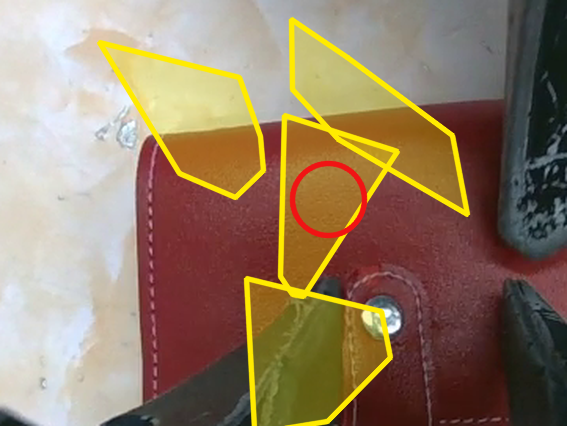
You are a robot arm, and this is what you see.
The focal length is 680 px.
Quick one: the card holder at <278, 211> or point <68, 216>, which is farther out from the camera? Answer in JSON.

{"estimate": "point <68, 216>"}

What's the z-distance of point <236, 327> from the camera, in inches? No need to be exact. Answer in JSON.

{"estimate_in": 6}

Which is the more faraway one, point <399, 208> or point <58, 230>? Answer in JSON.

{"estimate": "point <58, 230>"}

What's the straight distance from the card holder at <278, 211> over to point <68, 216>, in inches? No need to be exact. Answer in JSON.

{"estimate_in": 3}

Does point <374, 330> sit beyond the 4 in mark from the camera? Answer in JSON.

{"estimate": true}

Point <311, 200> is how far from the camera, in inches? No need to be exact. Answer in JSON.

{"estimate_in": 6}

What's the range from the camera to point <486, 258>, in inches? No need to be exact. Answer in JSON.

{"estimate_in": 6}

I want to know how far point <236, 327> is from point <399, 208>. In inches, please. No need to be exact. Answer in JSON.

{"estimate_in": 2}

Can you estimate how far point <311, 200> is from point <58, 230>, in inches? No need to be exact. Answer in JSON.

{"estimate_in": 3}

